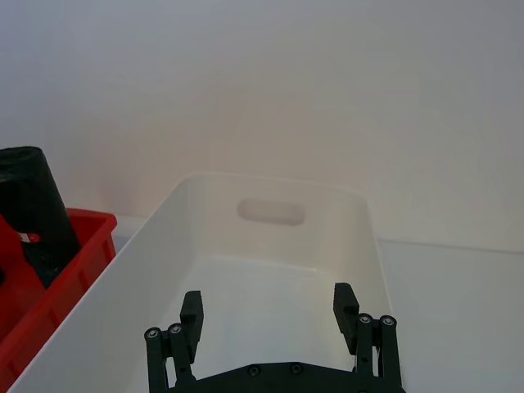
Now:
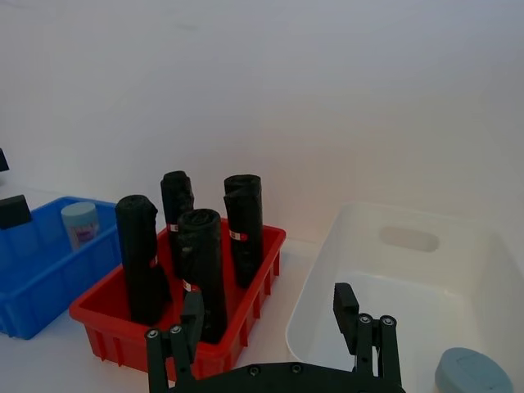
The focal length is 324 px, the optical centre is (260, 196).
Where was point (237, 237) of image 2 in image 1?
[26, 239]
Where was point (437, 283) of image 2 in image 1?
[306, 261]
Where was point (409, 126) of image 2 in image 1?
[265, 68]
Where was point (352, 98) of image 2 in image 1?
[188, 29]
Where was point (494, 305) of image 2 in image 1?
[354, 292]
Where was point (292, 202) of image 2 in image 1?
[140, 173]
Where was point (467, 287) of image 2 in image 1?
[335, 265]
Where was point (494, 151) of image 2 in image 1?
[365, 99]
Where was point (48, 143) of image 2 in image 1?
out of view
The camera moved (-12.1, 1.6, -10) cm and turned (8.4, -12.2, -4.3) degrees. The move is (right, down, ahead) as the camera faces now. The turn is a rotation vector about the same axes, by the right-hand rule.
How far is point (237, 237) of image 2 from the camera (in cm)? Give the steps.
In image 1: (26, 239)
Lens distortion: small
Without the rotation = (26, 239) rotated by (-8.4, 12.2, 4.3) degrees = (110, 267)
Shift in x = 110 - 237 = -127 px
Pixels from centre = 110 - 260 = -150 px
Depth = (focal length * move right - pixels from centre * move ahead) / shift = (324 * (-12.1) - (-150) * (-10)) / (-127) = (-3920.4 - 1500) / (-127) = -5420.4 / (-127) = 42.7 cm
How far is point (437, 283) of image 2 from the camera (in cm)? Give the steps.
In image 1: (306, 261)
Lens distortion: small
Without the rotation = (306, 261) rotated by (-8.4, 12.2, 4.3) degrees = (376, 324)
Shift in x = 376 - 437 = -61 px
Pixels from centre = 376 - 260 = 116 px
Depth = (focal length * move right - pixels from centre * move ahead) / shift = (324 * (-12.1) - 116 * (-10)) / (-61) = (-3920.4 - (-1160)) / (-61) = -2760.4 / (-61) = 45.3 cm
